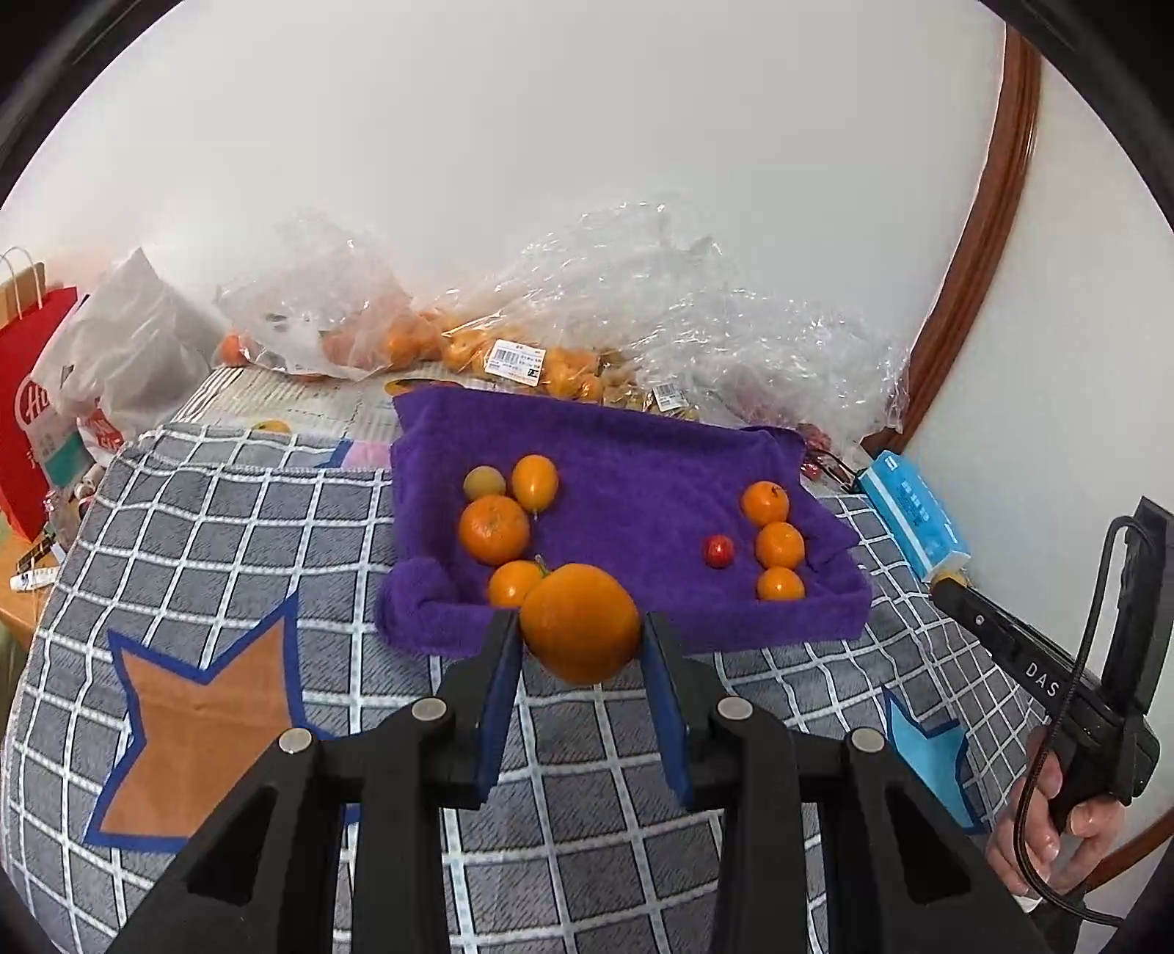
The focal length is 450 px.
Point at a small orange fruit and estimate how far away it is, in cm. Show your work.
Position in the image: (495, 528)
Edges: (467, 551), (521, 509)
Size in pixels = √((521 − 467)² + (551 − 509)²) = 68 px
True size ≈ 3.9 cm
Distance = focal length × true size ÷ size in pixels = 450 × 3.9 ÷ 68 = 25.8 cm
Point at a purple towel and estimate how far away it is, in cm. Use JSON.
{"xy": [650, 485], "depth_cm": 37.2}
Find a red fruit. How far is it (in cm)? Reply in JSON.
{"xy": [719, 548], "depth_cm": 31.0}
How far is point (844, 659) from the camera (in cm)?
28.9
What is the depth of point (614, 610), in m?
0.116
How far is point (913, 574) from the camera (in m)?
0.384
